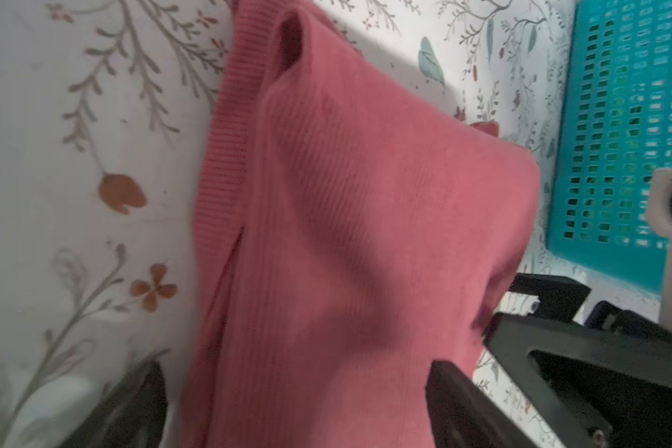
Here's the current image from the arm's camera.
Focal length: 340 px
[request] Where the basket at 643,49 is the reference, is the red-pink cloth at 365,223 right or left of it in the photo?
[reply] Left
[request] Does forward motion of 2 inches put the gripper's fingertips on the near side of the point level with the red-pink cloth at 365,223?
[reply] No
[request] To land on the basket at 643,49, should the red-pink cloth at 365,223 move up or down on screen?
[reply] Up
[request] Does sliding the red-pink cloth at 365,223 across to the basket at 643,49 bring it closer to the camera or take it farther from the camera?
[reply] Farther
